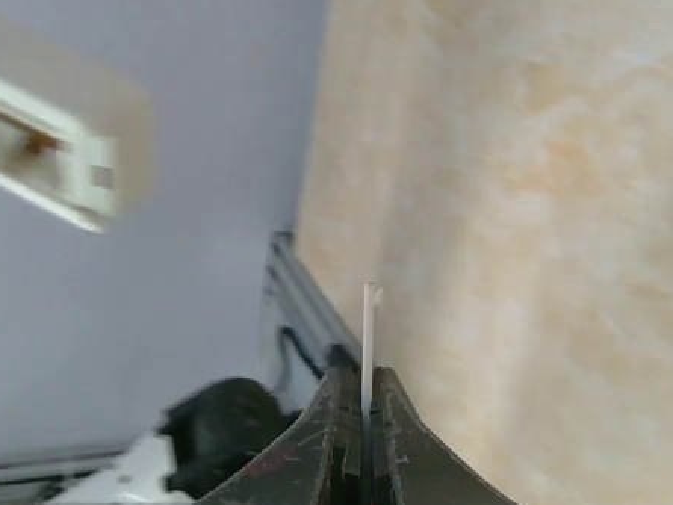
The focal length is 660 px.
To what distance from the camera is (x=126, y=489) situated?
43.1cm

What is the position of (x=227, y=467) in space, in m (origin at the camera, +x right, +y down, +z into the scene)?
(-0.070, 0.139, 0.420)

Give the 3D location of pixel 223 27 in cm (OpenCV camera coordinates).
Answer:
(-10.6, -21.1, 63.8)

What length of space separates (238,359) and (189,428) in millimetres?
354

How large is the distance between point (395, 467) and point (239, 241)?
661 mm

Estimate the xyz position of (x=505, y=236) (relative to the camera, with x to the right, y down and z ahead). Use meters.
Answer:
(0.095, -0.009, 0.360)

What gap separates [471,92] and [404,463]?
1.104ft

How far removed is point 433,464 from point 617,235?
9.00 inches

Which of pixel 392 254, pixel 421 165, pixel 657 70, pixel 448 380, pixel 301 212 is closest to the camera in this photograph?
pixel 657 70

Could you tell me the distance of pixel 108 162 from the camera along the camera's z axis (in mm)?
150

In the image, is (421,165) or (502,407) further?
(421,165)

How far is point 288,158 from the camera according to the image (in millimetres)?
715

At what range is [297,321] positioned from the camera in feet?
2.246

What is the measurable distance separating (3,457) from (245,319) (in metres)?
0.309

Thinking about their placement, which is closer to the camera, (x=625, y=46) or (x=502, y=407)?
(x=625, y=46)

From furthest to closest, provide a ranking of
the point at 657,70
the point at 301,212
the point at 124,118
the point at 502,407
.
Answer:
the point at 301,212, the point at 502,407, the point at 657,70, the point at 124,118

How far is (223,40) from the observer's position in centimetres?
64.2

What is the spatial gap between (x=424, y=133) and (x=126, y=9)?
323mm

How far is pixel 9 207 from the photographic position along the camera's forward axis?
0.641 metres

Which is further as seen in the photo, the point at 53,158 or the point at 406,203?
the point at 406,203

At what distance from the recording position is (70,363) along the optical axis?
0.727m

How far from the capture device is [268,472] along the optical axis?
0.086 m

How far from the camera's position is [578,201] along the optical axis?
1.003ft
